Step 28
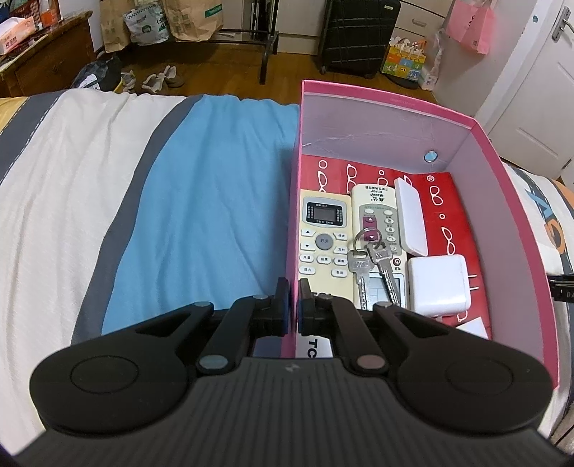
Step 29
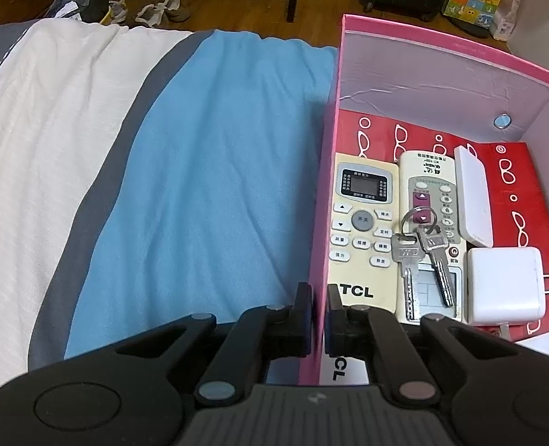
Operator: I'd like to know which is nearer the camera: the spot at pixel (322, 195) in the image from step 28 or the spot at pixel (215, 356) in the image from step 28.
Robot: It's the spot at pixel (215, 356) in the image from step 28.
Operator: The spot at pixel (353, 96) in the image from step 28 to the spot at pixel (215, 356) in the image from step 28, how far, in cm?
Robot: It's about 25.1 centimetres.
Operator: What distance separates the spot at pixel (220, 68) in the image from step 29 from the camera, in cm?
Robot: Roughly 33.0 centimetres.
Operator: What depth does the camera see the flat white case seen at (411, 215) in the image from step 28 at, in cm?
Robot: That's 25.1 centimetres.
